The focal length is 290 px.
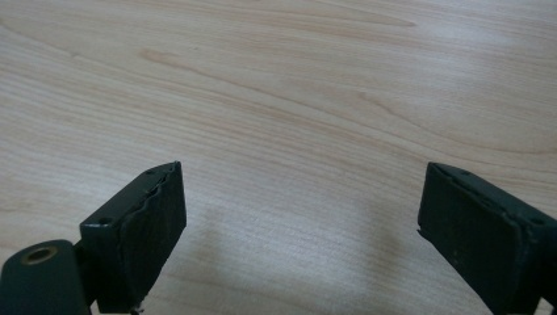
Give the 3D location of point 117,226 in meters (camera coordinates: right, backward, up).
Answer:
(-0.034, -0.060, -0.014)

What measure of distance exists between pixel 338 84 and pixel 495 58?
0.299 ft

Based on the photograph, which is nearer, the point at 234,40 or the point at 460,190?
the point at 460,190

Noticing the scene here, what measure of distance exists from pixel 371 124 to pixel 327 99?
0.02m

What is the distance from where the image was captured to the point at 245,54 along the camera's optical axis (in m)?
0.15

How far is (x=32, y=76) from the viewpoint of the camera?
14.5 centimetres

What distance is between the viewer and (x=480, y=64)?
0.504ft

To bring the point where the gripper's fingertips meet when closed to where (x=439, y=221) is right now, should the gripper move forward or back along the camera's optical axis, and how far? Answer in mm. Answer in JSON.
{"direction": "back", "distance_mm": 27}

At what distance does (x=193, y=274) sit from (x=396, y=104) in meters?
0.12

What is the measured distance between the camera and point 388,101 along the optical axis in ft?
0.47

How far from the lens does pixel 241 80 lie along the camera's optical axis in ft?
0.48

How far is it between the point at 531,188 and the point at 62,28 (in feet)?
0.82

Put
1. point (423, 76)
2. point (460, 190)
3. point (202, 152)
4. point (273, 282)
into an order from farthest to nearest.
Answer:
point (423, 76), point (202, 152), point (273, 282), point (460, 190)

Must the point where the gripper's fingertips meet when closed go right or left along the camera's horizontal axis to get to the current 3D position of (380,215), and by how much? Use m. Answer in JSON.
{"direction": "right", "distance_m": 0.034}

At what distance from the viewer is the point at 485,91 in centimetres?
14.6

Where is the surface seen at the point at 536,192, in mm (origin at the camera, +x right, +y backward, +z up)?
(113, -124, -15)

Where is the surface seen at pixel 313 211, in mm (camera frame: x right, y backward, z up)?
(15, -118, -22)

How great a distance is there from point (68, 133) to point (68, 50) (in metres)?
0.05

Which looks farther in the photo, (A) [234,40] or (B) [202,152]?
(A) [234,40]

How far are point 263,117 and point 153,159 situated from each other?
54 mm

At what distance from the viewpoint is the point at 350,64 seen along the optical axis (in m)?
0.15

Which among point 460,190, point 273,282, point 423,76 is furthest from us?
point 423,76

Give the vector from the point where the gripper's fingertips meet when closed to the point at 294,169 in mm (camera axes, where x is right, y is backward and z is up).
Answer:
(-1, -14, 3)

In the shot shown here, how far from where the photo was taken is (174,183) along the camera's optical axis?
0.09 meters

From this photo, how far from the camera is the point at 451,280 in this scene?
10.8cm

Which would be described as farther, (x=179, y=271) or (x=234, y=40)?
(x=234, y=40)

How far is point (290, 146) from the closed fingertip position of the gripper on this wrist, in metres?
0.02
